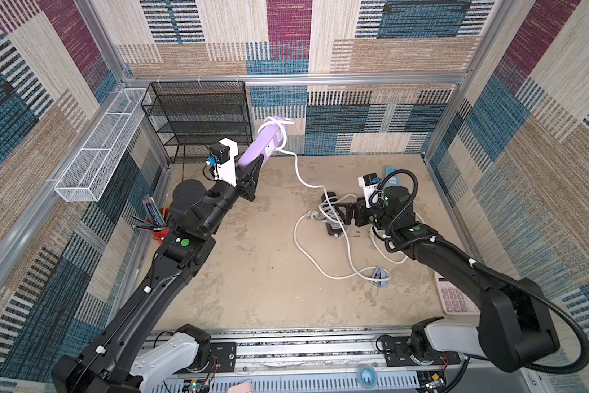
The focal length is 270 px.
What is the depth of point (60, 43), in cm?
69.8
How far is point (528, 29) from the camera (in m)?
0.735
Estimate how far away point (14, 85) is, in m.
0.574
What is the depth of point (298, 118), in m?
1.119
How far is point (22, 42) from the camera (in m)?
0.591
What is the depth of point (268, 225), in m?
1.023
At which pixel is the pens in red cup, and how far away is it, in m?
(155, 217), 0.914 m
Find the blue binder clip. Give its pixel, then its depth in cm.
(378, 276), 87.0 cm
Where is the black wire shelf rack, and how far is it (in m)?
(183, 113), 1.084 m
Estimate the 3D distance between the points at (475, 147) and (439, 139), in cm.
22.6
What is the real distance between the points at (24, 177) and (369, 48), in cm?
99.1
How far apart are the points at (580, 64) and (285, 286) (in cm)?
92.2
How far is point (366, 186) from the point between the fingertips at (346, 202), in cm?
11.5
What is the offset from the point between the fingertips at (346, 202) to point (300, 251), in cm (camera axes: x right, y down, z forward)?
-14.2, 17.2, 6.5
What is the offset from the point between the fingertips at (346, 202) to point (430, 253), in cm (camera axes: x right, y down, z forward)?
11.2, 8.8, -29.2
